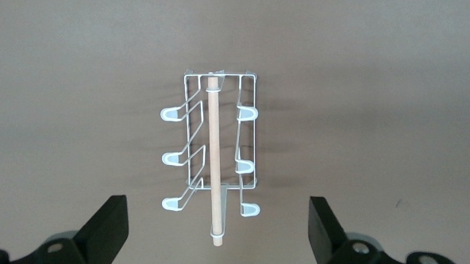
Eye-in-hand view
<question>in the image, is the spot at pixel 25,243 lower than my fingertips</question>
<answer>yes</answer>
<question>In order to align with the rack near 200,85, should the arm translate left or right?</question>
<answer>left</answer>
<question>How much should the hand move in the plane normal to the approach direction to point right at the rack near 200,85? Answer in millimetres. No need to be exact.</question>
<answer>61 mm to the left, then 50 mm up</answer>
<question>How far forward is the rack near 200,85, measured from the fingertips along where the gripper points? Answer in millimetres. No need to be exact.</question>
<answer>426 mm</answer>
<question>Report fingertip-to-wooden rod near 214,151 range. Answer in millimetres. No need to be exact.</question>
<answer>260 mm</answer>
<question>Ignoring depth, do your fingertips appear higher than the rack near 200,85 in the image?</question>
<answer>no</answer>
